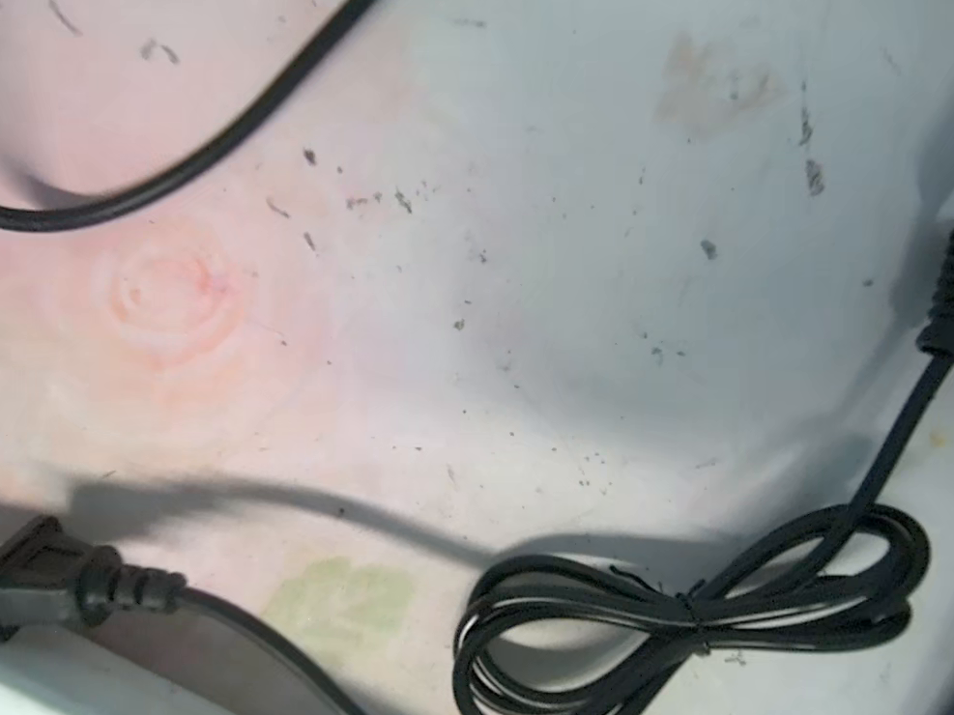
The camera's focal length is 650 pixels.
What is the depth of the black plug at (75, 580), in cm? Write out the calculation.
Real size ≈ 2.2 cm
Opposite edges: (69, 535), (82, 629)
Size in pixels = sqrt((82 - 69)^2 + (629 - 535)^2) = 95 px
Depth = focal length * real size / size in pixels = 650 * 2.2 / 95 = 15.1 cm
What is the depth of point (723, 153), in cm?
16.8
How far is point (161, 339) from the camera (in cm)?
17.1
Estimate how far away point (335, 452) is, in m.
0.174
